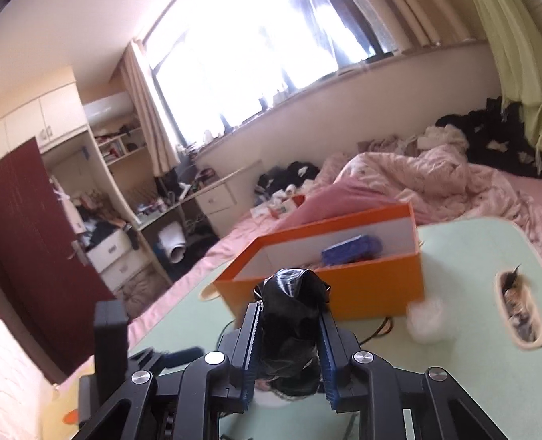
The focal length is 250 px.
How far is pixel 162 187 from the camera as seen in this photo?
90.49 inches

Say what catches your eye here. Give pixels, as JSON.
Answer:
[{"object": "pink bed", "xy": [528, 199]}]

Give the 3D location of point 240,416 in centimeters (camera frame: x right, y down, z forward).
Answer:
(-3.1, 17.1, 16.5)

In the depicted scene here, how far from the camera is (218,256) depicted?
4.053 feet

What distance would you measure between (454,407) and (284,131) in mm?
1722

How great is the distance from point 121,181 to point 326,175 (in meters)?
1.938

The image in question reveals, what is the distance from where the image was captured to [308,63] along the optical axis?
1409 millimetres

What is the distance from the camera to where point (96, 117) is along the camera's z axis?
1.956m

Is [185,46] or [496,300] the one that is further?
[185,46]

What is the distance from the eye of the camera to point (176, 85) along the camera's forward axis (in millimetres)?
2058

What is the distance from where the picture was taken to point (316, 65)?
1.392 meters

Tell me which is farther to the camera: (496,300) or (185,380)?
(496,300)

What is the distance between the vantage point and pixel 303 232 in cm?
35.8

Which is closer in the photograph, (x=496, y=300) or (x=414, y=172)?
(x=496, y=300)

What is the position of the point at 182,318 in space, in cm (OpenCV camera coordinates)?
(-15.9, 16.9, 39.2)

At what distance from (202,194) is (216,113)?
783 millimetres

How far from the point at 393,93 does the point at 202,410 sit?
1473 mm

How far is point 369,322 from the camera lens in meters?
0.213
